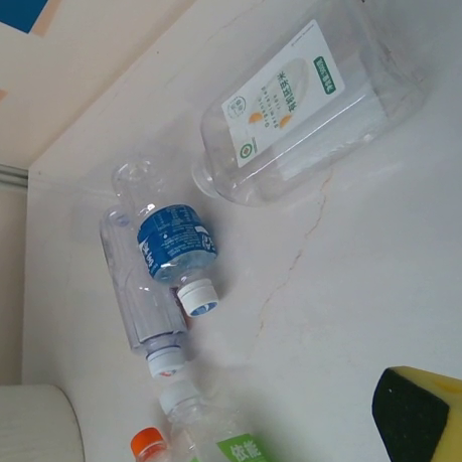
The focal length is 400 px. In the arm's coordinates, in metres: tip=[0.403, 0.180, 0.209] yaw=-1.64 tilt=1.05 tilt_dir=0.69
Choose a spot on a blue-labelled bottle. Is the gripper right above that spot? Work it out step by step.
Blue-labelled bottle: at (172, 246)
Where the gripper would land: (450, 351)
Gap right in the picture ≈ -0.177 m
Gap up in the picture ≈ 0.078 m
Picture right, in the arm's axes = (cos(yaw), sin(yaw)) = (cos(-1.64), sin(-1.64)) = (-0.069, -0.998)
Picture up, in the arm's axes = (-sin(yaw), cos(yaw)) = (0.998, -0.069)
Move = gap right * picture right + gap up * picture up = -0.177 * (-0.069, -0.998) + 0.078 * (0.998, -0.069) = (0.090, 0.171) m
Goal = tip + move = (0.403, 0.180) + (0.090, 0.171) = (0.493, 0.351) m
Distance to move = sqrt(0.090^2 + 0.171^2) = 0.193 m
Lined up (within 0.02 m)? 0.193 >= 0.02, so no
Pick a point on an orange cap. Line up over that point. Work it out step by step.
Orange cap: at (149, 443)
Where the gripper would land: (450, 351)
Gap right in the picture ≈ -0.237 m
Gap up in the picture ≈ -0.092 m
Picture right, in the arm's axes = (cos(yaw), sin(yaw)) = (cos(-1.64), sin(-1.64)) = (-0.069, -0.998)
Picture up, in the arm's axes = (-sin(yaw), cos(yaw)) = (0.998, -0.069)
Move = gap right * picture right + gap up * picture up = -0.237 * (-0.069, -0.998) + (-0.092) * (0.998, -0.069) = (-0.075, 0.243) m
Goal = tip + move = (0.403, 0.180) + (-0.075, 0.243) = (0.328, 0.423) m
Distance to move = sqrt((-0.075)^2 + 0.243^2) = 0.254 m
Lined up before the move (within 0.02 m)? 0.254 >= 0.02, so no
